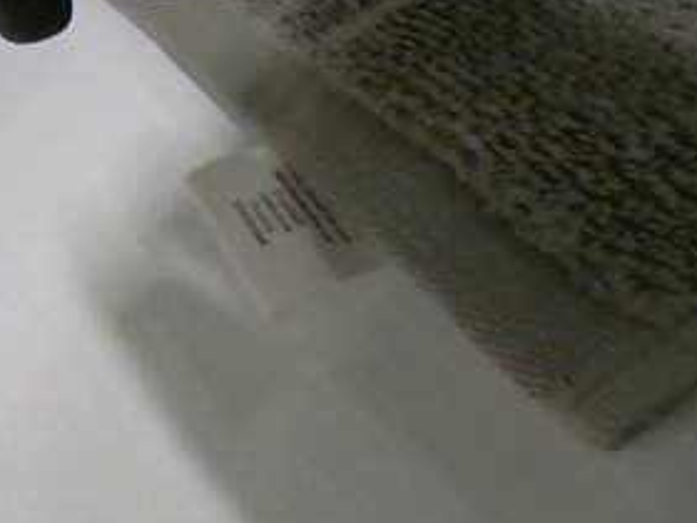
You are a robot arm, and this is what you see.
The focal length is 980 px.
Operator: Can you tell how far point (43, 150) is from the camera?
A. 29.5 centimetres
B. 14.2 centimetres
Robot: A
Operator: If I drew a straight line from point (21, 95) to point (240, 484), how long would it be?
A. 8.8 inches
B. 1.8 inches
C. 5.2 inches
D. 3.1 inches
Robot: A
